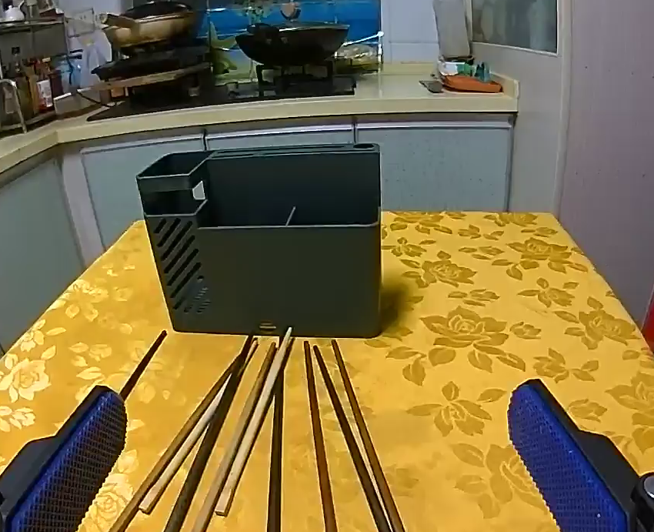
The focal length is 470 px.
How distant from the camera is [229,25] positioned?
146.8 centimetres

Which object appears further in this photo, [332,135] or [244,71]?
[244,71]

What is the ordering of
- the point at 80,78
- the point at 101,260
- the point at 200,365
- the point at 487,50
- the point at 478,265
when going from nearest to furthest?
the point at 200,365 < the point at 478,265 < the point at 101,260 < the point at 487,50 < the point at 80,78

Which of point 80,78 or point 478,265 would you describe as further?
point 80,78

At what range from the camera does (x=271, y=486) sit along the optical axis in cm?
29.2

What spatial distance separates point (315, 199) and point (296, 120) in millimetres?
716

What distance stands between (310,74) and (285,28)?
17.0cm

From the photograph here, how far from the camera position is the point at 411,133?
1.073m

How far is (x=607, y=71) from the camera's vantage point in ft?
2.350

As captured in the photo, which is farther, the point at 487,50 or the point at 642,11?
the point at 487,50

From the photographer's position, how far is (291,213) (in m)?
0.432

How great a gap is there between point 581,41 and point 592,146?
20.3 centimetres

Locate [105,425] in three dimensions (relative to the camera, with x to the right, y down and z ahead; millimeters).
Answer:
(-51, 37, 96)

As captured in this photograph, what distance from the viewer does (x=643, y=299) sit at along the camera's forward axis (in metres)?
0.937

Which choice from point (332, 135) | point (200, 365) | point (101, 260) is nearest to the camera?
point (200, 365)

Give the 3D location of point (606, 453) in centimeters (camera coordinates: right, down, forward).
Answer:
(5.3, 3.6, 7.4)

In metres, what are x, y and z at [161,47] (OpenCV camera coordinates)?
(-0.475, -0.627, 1.201)

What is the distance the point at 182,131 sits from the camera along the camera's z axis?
1100 millimetres

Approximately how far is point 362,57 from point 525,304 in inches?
50.63

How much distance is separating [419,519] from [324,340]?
0.204m

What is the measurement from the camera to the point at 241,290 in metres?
0.428

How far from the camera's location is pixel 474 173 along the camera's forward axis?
1.109 m

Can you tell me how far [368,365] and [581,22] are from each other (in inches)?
28.56
